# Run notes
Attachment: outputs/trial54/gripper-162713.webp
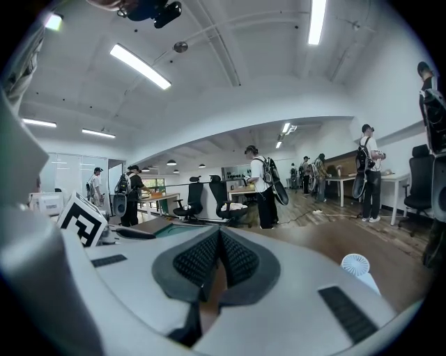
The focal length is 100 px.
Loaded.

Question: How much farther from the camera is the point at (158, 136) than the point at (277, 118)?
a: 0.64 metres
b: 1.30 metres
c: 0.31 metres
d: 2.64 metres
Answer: b: 1.30 metres

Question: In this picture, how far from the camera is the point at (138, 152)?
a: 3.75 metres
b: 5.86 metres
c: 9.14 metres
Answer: a: 3.75 metres

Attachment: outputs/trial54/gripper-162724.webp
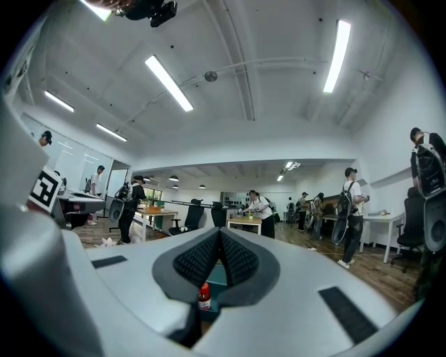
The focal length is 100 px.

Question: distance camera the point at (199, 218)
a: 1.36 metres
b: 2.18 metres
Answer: b: 2.18 metres

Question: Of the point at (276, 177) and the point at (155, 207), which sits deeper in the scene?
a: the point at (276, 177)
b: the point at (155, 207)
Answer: a: the point at (276, 177)

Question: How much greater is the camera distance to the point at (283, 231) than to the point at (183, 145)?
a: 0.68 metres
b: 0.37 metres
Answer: a: 0.68 metres

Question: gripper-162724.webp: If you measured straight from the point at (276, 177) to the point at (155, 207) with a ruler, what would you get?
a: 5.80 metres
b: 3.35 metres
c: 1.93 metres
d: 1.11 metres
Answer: a: 5.80 metres

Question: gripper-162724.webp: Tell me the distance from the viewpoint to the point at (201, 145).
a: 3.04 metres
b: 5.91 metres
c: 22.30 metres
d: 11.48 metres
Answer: a: 3.04 metres

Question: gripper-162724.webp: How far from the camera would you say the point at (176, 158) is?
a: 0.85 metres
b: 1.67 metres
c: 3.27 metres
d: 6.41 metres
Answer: c: 3.27 metres

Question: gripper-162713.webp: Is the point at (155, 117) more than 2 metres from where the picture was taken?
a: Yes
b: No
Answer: a: Yes

